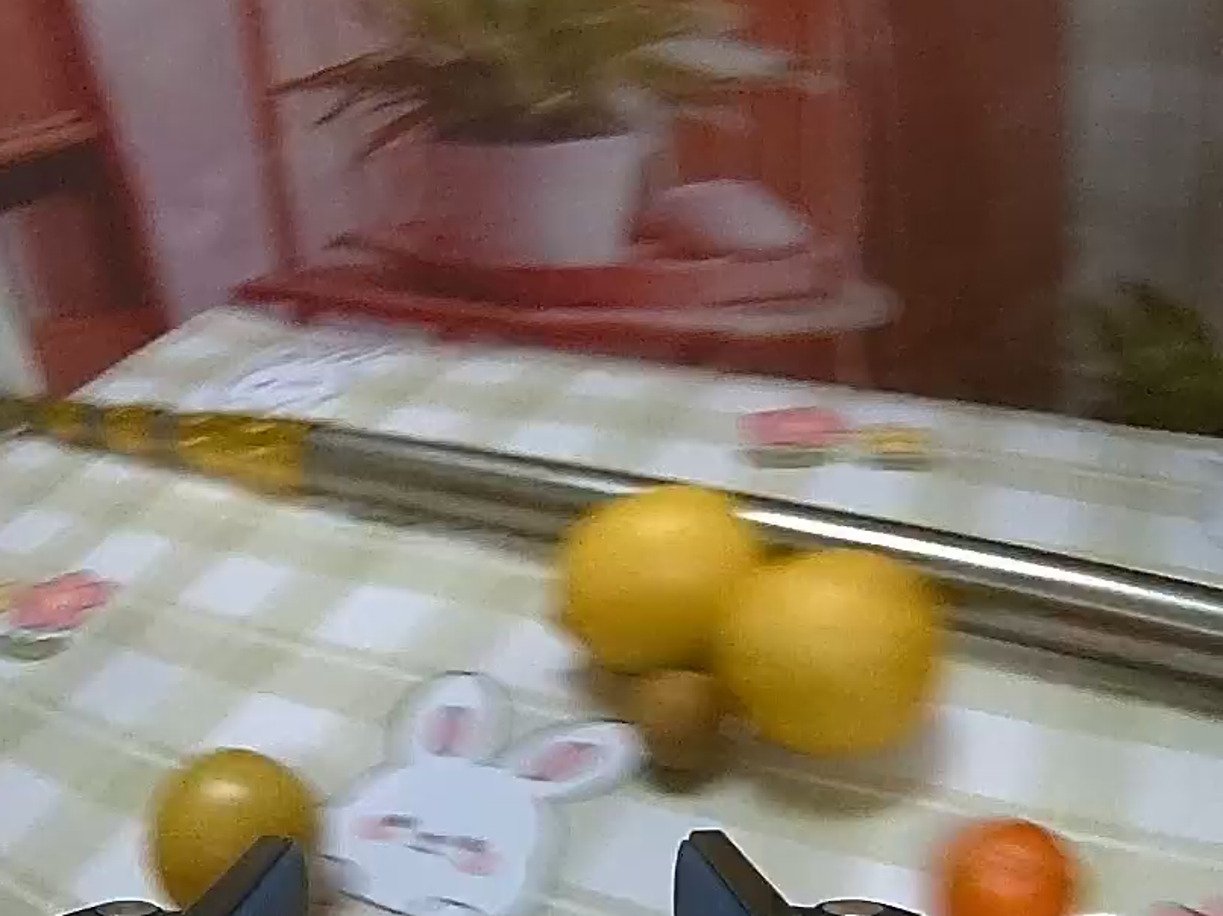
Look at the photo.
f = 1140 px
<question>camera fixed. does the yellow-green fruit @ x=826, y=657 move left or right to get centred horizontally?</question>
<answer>left</answer>
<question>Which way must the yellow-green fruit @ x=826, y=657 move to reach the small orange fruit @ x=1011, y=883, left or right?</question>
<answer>right</answer>
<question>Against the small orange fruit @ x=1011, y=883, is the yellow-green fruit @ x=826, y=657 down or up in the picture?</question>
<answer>up</answer>
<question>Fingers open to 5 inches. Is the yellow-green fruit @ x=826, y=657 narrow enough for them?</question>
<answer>yes</answer>
